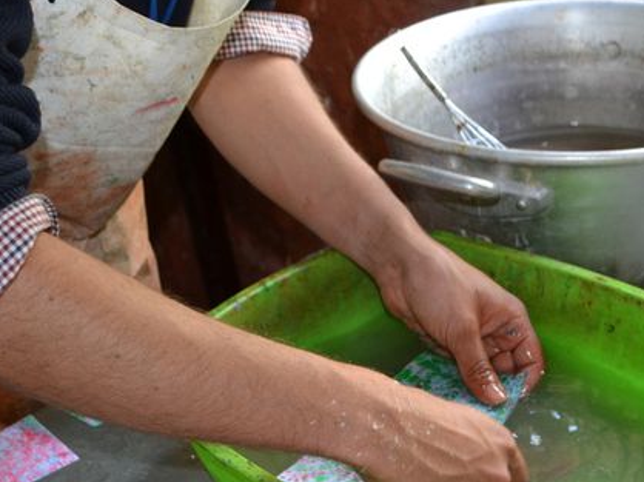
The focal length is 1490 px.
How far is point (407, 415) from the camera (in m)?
1.07
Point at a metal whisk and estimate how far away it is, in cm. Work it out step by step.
Pixel: (455, 111)
Opposite edges: (402, 46), (492, 148)
Span in the image = sqrt((492 - 402)^2 + (148 - 46)^2) = 136 px
Physical span: about 12.4 cm
Distance from the camera = focal length * physical span / span in the image = 1490 * 12.4 / 136 = 135.9 cm
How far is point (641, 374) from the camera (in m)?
1.24
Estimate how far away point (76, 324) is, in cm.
99.0
